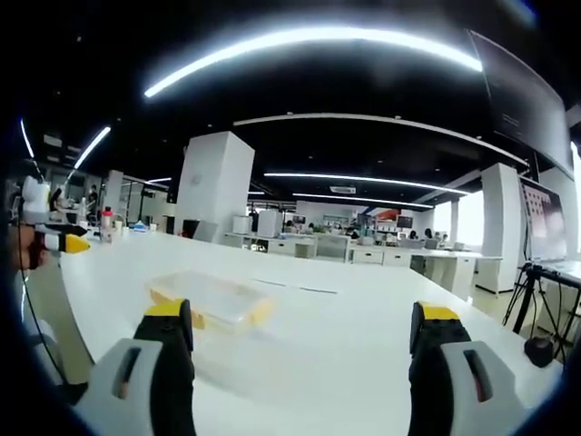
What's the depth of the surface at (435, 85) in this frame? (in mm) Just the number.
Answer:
1530
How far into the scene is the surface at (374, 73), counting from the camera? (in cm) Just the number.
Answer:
169
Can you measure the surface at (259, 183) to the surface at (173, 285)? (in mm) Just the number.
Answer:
5624
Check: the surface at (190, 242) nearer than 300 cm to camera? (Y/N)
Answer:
Y
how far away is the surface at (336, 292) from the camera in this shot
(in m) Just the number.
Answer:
0.58
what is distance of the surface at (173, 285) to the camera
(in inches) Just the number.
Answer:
10
